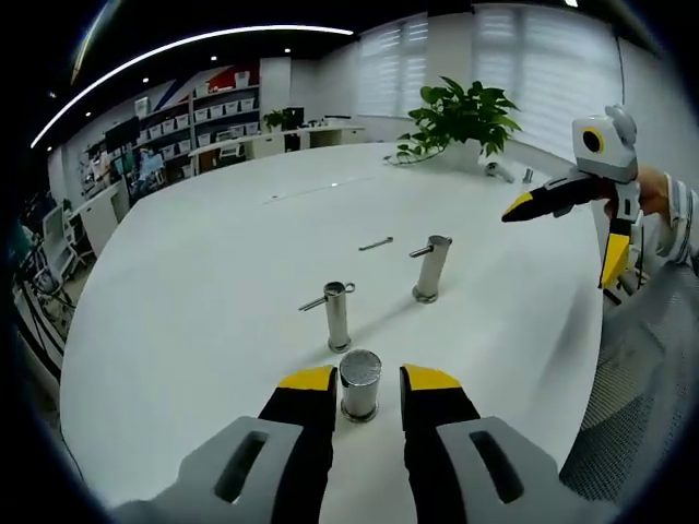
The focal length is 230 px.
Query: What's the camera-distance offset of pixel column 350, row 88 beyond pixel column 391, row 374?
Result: 3129 mm
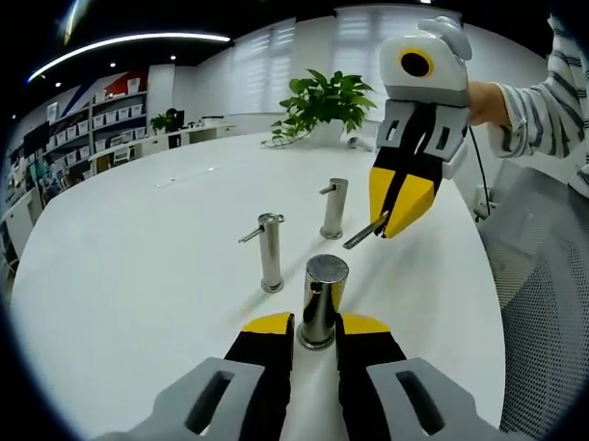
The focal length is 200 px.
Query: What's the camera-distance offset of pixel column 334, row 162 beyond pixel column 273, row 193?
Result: 240 mm
